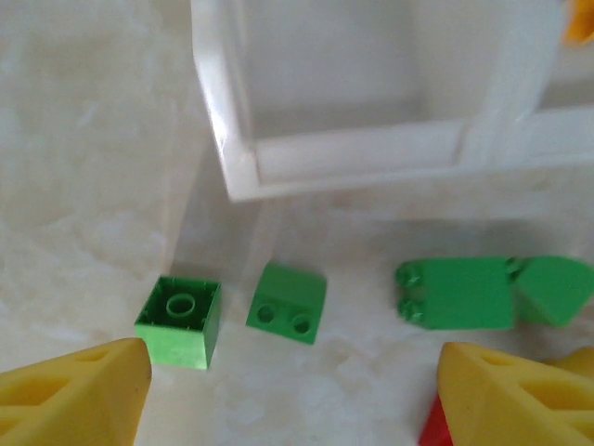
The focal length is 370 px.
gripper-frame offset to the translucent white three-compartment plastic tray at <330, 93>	Right by 2 centimeters; up by 5 centimeters; forward by 15 centimeters
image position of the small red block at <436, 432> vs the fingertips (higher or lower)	Lower
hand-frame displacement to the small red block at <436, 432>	Right by 7 centimeters; down by 9 centimeters; forward by 4 centimeters
